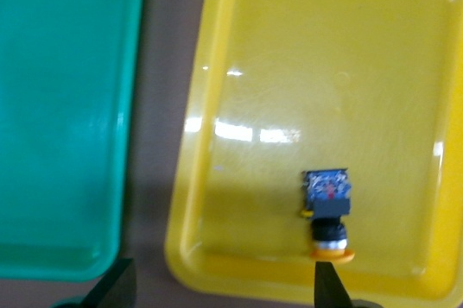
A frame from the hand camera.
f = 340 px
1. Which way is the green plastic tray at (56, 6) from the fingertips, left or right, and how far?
Left by 15.6 centimeters
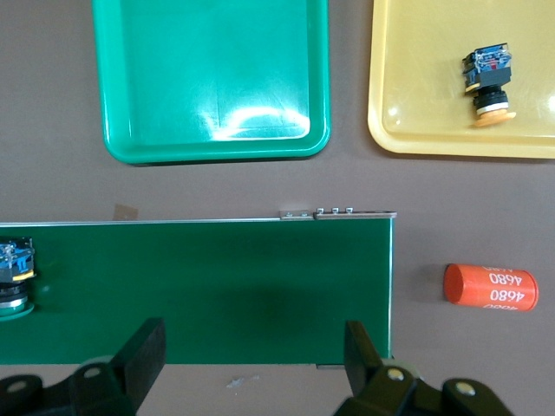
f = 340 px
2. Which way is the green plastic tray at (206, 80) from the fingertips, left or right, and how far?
Left by 7.1 centimeters
